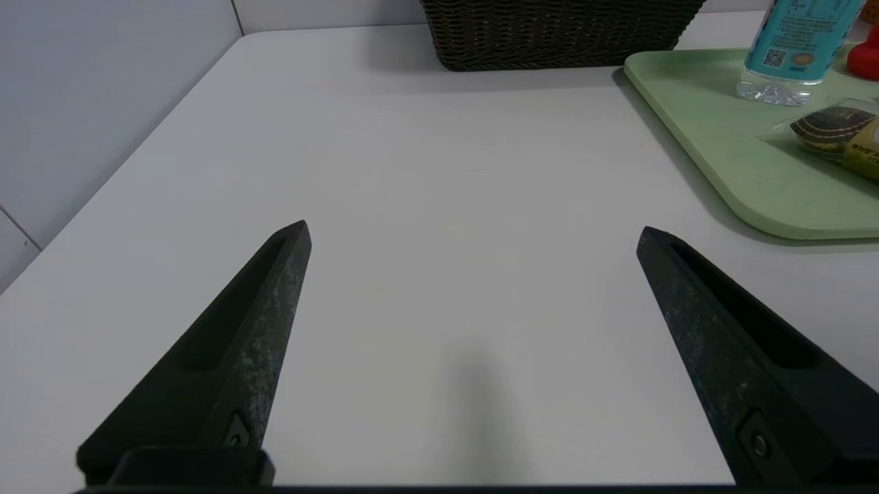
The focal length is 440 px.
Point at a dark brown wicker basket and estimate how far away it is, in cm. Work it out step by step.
Position in the image: (496, 35)
Edges: (432, 35), (680, 35)
Size in the image = 680 - 432 = 248 px
True size ≈ 23.7 cm
Distance from the camera = focal length × true size / size in the image = 440 × 23.7 / 248 = 42.0 cm
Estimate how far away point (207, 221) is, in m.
0.285
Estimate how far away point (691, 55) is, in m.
0.426
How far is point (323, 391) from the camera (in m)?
0.194
